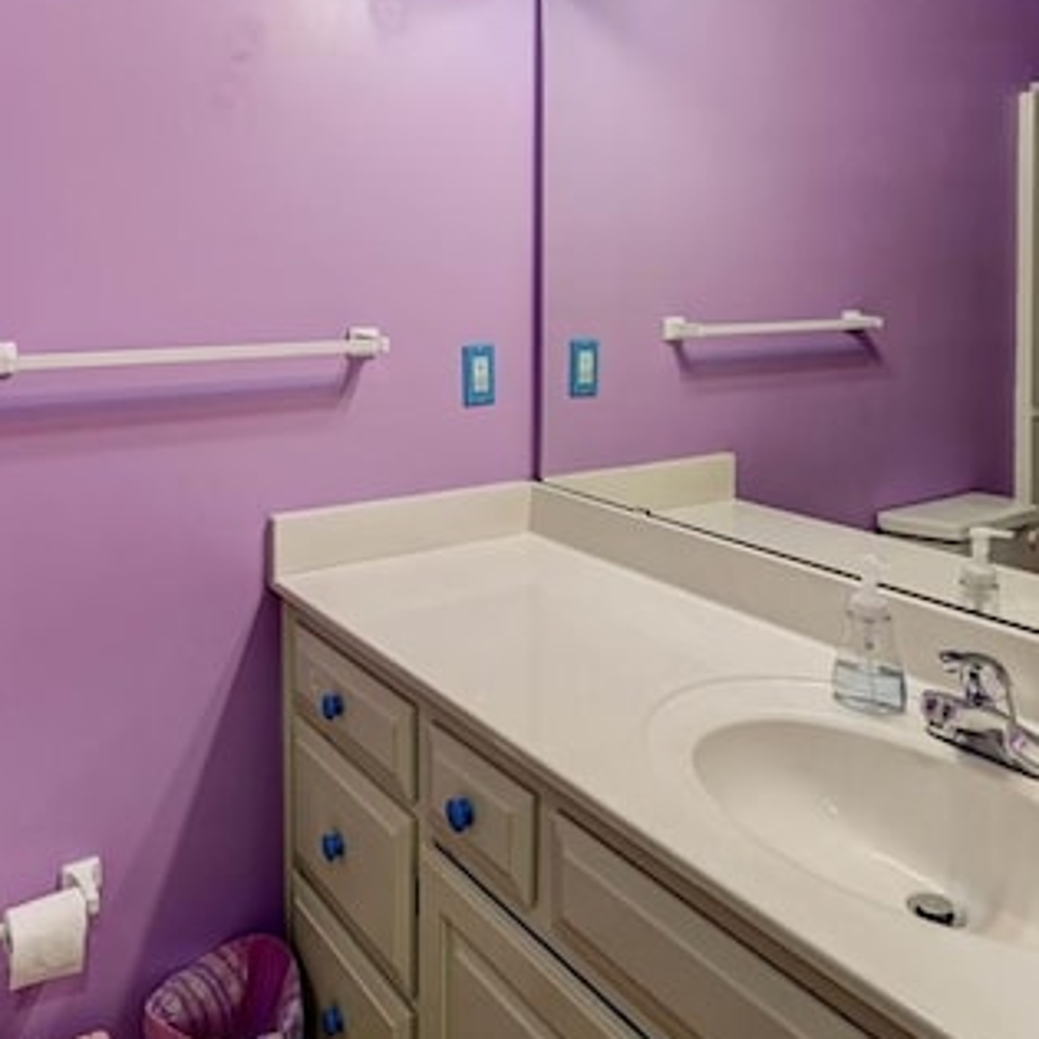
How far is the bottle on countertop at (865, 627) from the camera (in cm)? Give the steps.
Edge pixels: (870, 558), (869, 713)
Physical size ≈ 18.3 cm
Apparent size = √((870 − 869)² + (713 − 558)²) = 155 px
Focal length ≈ 1020 px
Depth = focal length × physical size / apparent size = 1020 × 18.3 / 155 = 120.4 cm
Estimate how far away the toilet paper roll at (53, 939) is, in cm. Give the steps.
Edge pixels: (49, 893), (48, 982)
Physical size ≈ 12.5 cm
Apparent size = √((49 − 48)² + (982 − 893)²) = 89 px
Depth = focal length × physical size / apparent size = 1020 × 12.5 / 89 = 143.3 cm
